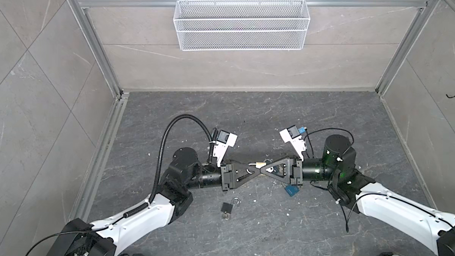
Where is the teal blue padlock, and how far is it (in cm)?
(291, 190), 91.9 cm
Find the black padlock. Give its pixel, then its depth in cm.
(226, 208), 89.1 cm
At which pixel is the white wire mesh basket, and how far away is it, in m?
(195, 30), 0.956 m
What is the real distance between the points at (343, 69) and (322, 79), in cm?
9.5
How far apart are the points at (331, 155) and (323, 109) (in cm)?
56.9
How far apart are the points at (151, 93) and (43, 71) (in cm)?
46.4
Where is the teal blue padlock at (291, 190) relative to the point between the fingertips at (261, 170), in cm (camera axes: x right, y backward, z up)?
11.8, -19.9, -10.8
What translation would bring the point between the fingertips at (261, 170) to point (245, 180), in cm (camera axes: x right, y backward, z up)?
-4.1, 2.0, -2.3
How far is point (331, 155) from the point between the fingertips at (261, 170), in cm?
18.3
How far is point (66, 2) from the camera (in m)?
0.907
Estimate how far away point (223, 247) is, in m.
0.821
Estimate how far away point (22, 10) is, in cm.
72.8
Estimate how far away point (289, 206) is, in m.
0.900
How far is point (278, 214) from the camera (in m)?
0.877
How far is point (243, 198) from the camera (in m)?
0.919
